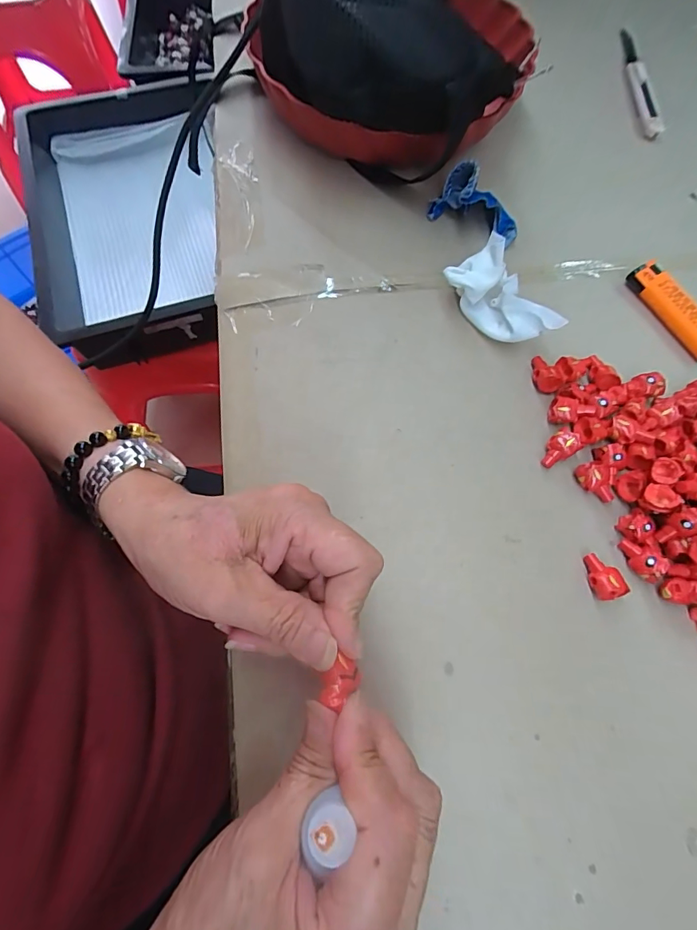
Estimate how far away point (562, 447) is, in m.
0.267
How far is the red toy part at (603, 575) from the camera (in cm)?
24.8
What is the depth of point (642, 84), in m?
0.430
